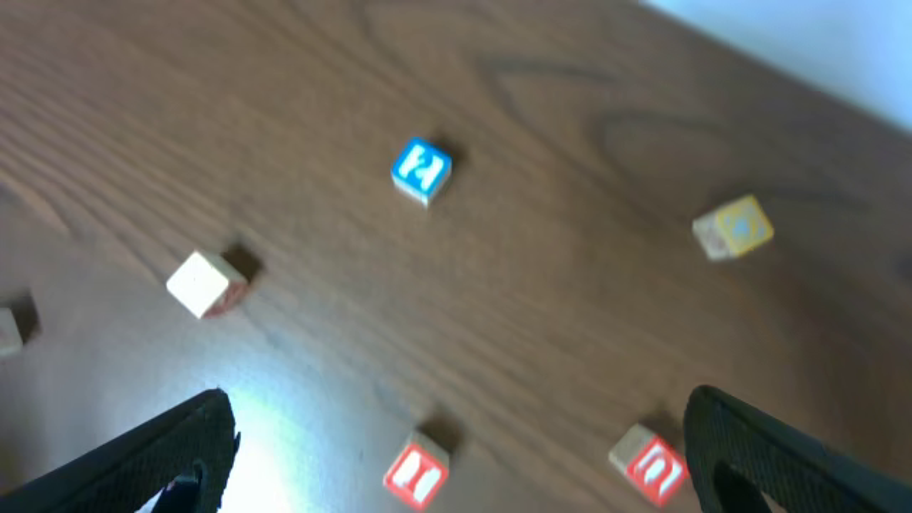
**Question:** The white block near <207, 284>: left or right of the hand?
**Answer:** left

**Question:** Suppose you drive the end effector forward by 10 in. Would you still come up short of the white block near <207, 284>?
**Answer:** No

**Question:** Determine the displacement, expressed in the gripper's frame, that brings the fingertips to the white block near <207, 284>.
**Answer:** Left: 6.1 in, down: 2.6 in, forward: 7.2 in

